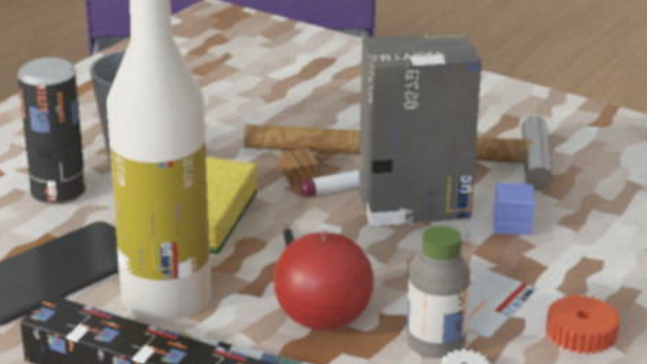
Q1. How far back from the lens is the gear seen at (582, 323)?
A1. About 1065 millimetres.

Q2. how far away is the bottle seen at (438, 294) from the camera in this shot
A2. About 1023 millimetres.

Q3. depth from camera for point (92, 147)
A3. About 1352 millimetres.

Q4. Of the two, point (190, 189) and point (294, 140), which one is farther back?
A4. Point (294, 140).

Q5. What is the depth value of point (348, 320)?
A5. About 1061 millimetres.

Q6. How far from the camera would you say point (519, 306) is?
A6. About 1114 millimetres.

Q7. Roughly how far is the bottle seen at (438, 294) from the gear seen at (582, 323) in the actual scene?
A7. About 128 millimetres.

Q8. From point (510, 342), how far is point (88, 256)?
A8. About 374 millimetres.

